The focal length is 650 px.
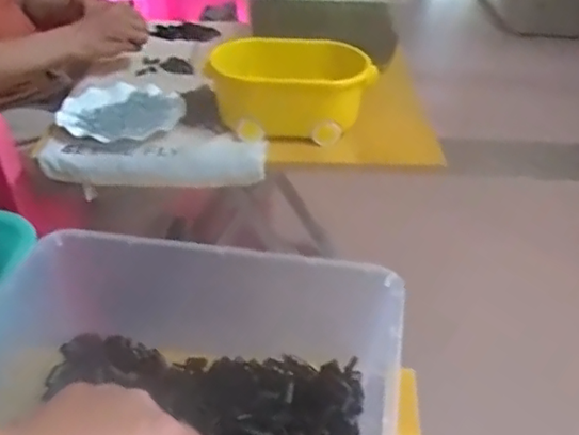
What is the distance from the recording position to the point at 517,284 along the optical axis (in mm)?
1500

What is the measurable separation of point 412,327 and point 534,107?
1563 millimetres

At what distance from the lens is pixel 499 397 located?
56.06 inches

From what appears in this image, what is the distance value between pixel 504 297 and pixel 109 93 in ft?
3.216

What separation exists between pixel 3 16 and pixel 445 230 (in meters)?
1.052

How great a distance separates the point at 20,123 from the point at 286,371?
77.4 cm

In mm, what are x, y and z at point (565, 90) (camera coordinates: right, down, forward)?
(1114, -514, 2607)

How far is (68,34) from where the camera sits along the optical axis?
109.4 centimetres

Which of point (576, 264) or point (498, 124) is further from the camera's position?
point (498, 124)

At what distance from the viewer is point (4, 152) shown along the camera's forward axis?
104.3 centimetres

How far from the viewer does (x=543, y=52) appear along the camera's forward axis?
8.678ft

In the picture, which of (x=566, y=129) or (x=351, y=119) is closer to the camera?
(x=351, y=119)

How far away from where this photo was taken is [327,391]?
1.747 ft

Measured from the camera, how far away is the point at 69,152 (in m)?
0.932

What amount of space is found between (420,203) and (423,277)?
18.1 cm

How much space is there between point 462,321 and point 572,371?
0.832 ft

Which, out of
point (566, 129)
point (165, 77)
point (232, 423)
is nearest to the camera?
point (232, 423)

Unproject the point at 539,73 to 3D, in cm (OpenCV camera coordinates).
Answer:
(103.2, -59.7, 267.4)

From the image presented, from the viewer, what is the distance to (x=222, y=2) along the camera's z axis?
209.3 centimetres

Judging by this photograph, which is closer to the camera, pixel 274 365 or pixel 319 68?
pixel 274 365

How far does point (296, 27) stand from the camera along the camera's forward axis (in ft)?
3.840

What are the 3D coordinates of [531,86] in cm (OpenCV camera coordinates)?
(100.8, -54.4, 269.2)

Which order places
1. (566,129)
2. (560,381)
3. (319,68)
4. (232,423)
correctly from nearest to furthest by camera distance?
(232,423)
(319,68)
(560,381)
(566,129)
